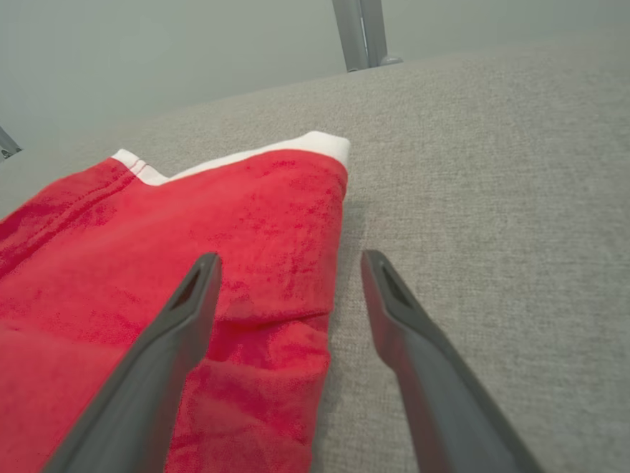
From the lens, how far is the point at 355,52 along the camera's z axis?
2.001 feet

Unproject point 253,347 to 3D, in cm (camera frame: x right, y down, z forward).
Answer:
(-2.2, 3.9, 12.3)

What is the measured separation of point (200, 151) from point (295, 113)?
0.259 feet

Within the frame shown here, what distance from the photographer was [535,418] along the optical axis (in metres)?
0.11

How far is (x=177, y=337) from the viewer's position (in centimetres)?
7.6

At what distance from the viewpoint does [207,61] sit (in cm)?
65.6

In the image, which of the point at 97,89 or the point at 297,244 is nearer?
the point at 297,244

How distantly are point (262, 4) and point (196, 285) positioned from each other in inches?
24.47

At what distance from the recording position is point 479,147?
0.19 meters

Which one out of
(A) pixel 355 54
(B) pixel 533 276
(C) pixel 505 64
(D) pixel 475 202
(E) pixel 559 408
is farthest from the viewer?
(A) pixel 355 54

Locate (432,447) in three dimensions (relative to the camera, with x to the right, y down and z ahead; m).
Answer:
(0.021, 0.038, 0.065)

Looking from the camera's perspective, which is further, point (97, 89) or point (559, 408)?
point (97, 89)

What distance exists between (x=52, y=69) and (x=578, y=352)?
995 millimetres

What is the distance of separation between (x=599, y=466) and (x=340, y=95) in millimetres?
254

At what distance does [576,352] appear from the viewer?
11.5 cm

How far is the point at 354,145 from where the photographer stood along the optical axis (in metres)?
0.22

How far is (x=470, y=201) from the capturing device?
16.5 cm

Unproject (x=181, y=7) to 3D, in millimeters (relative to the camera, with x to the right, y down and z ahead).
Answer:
(-233, -402, 588)

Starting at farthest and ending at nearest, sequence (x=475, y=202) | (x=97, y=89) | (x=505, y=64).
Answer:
1. (x=97, y=89)
2. (x=505, y=64)
3. (x=475, y=202)

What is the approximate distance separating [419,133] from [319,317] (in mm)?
132

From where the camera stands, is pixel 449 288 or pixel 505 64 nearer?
pixel 449 288

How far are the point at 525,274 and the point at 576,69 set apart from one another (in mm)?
164

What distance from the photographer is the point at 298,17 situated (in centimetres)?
57.6
